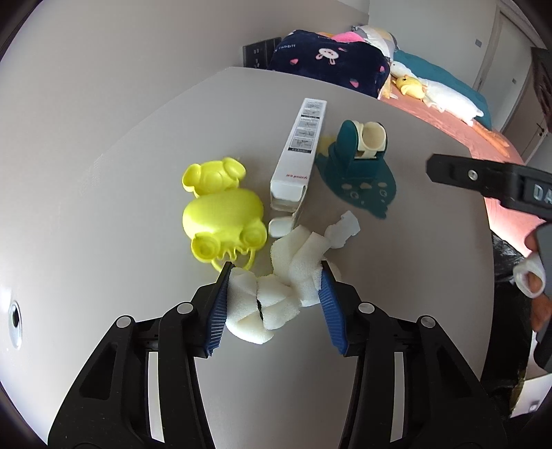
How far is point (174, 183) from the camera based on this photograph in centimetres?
17.7

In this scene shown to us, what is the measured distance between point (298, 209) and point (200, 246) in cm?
7.1

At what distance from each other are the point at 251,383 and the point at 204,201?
4.60 inches

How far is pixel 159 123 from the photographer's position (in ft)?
0.768

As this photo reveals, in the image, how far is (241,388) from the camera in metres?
0.097

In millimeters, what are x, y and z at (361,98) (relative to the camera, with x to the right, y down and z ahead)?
(134, -192, 280)

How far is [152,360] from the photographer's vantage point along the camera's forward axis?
0.101 metres

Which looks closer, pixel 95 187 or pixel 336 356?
pixel 336 356

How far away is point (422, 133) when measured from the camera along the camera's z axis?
244 mm

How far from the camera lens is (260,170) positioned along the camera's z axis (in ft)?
0.615

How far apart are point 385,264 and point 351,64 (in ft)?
1.446

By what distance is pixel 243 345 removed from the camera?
0.112m

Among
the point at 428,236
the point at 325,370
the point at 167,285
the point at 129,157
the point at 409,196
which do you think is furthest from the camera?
the point at 129,157

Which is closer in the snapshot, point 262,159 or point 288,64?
point 262,159

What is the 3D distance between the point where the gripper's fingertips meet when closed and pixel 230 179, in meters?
0.072

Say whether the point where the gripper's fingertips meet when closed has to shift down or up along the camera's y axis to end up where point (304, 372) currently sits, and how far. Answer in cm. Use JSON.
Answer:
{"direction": "down", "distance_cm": 5.7}

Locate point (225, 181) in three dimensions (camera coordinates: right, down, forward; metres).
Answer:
(-0.035, -0.027, 0.143)

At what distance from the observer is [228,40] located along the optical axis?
0.301 m

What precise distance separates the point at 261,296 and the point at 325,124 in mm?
214

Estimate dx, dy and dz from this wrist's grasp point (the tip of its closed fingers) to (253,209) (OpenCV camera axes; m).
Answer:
(-0.014, -0.041, 0.002)

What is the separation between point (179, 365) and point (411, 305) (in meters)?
0.151

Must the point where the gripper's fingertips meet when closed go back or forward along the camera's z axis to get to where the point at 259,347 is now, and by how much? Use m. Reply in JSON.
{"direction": "back", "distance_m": 0.019}

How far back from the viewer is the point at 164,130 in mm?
225

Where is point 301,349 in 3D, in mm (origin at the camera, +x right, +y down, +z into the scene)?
(15, 78, 112)

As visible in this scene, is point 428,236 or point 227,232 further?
point 428,236

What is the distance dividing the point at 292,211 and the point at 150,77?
0.933 ft

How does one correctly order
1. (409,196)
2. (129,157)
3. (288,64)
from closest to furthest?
(409,196)
(129,157)
(288,64)
